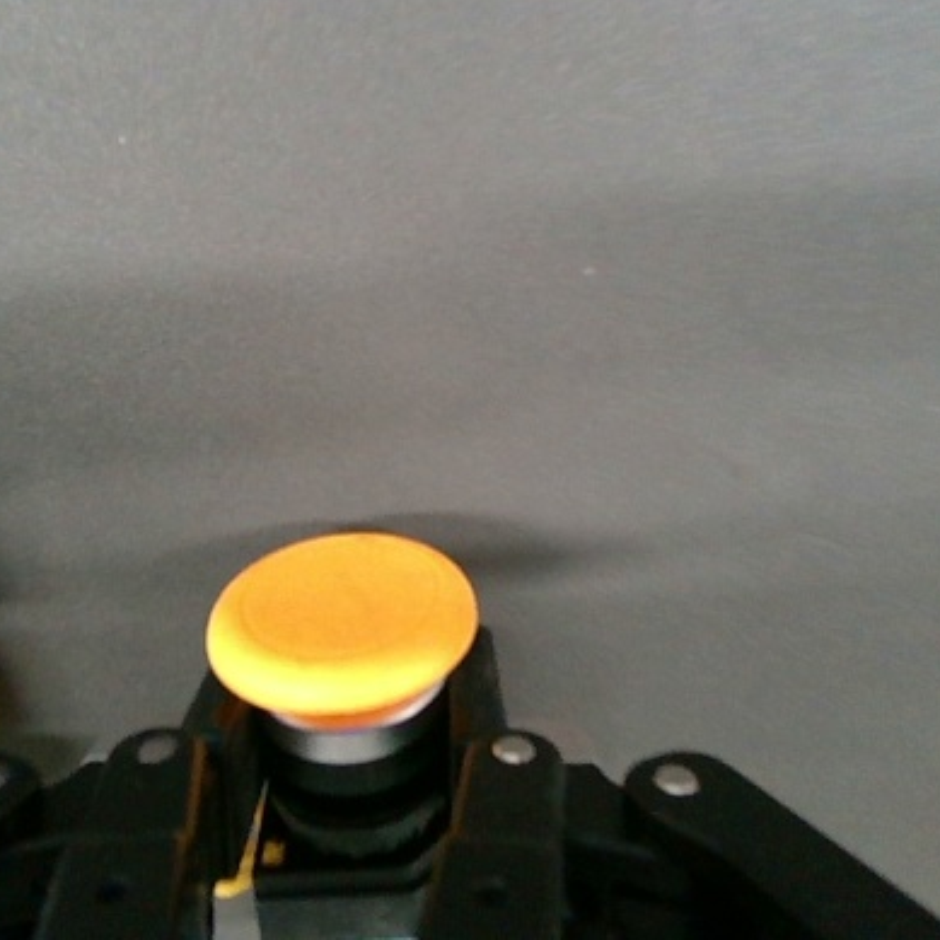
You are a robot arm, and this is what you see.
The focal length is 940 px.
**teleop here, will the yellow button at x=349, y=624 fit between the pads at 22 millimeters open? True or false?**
false

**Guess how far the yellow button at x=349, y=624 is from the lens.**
roughly 135 millimeters

